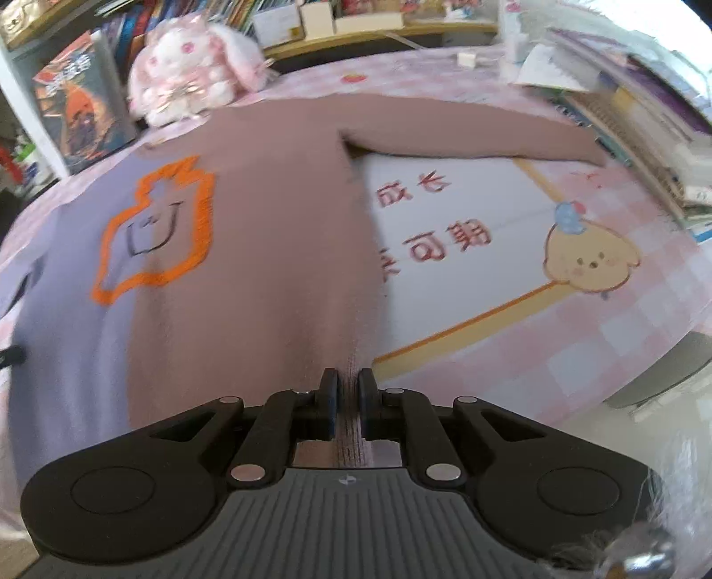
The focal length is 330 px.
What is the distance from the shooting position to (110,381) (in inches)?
5.94

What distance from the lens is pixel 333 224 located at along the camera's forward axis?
203mm

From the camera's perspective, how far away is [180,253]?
208 mm

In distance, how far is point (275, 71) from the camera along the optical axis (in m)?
0.439

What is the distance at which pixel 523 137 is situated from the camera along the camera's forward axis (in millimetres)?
272

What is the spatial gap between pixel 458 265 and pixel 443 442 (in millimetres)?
161

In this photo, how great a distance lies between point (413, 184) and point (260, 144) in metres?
0.138

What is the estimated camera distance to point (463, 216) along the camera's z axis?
23.2 cm

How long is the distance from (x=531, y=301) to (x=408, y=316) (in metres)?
0.081

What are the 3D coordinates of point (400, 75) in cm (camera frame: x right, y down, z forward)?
(8.0, -31.8, 39.8)

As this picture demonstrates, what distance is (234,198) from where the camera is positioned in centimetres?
23.0

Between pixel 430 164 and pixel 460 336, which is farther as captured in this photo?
pixel 430 164

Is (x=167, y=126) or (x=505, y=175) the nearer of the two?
(x=505, y=175)

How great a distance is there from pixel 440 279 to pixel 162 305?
0.174 m

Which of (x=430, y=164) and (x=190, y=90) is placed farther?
(x=190, y=90)

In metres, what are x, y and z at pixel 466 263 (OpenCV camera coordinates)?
(0.081, -0.022, 0.209)

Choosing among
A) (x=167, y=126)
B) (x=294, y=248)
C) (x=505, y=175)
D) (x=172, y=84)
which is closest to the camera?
(x=294, y=248)

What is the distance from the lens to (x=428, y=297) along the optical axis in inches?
7.86

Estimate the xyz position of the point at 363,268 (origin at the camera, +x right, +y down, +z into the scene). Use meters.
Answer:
(0.011, -0.016, 0.187)

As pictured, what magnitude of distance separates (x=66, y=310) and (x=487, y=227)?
0.324m

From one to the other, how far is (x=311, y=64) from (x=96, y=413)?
1.948ft

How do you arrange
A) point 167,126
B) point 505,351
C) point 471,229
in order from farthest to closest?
1. point 167,126
2. point 471,229
3. point 505,351

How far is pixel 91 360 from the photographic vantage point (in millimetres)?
160
